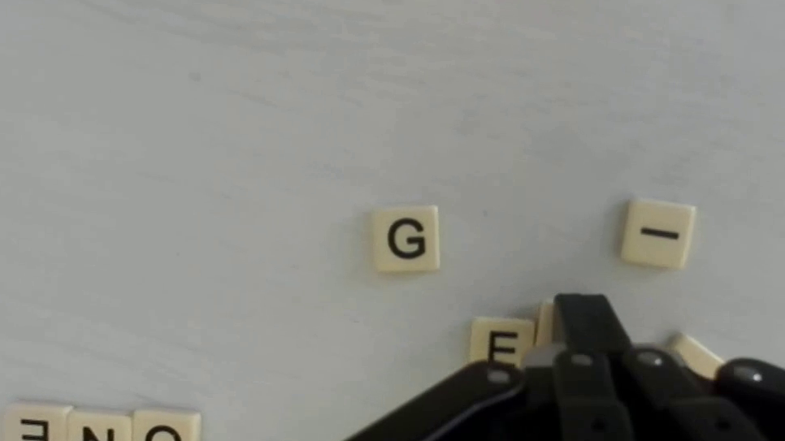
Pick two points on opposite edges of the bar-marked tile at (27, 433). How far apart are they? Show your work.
Physical size ≈ 1.8 cm
Edges: (4, 432), (66, 437)
Apparent size = √((66 - 4)² + (437 - 432)²) = 62 px
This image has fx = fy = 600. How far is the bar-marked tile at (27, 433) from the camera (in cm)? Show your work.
Distance from the camera = focal length × physical size / apparent size = 600 × 1.8 / 62 = 17.4 cm
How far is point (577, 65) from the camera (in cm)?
16.8
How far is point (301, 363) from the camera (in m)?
0.180
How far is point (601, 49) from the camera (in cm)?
16.7
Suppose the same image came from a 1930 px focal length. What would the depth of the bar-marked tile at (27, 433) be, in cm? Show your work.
Distance from the camera = focal length × physical size / apparent size = 1930 × 1.8 / 62 = 56.0 cm
